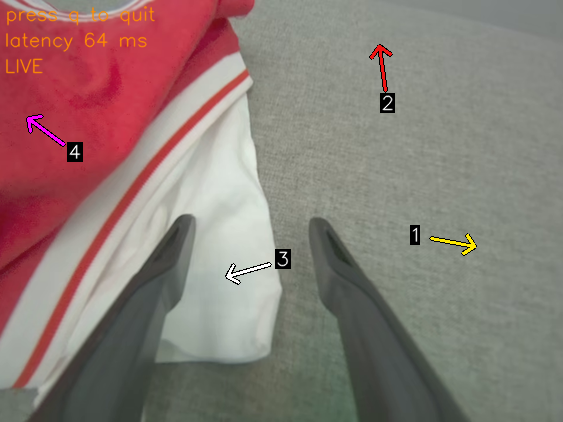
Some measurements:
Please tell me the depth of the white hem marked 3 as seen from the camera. 0.102 m
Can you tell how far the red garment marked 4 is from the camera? 0.066 m
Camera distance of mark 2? 0.171 m
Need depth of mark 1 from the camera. 0.122 m
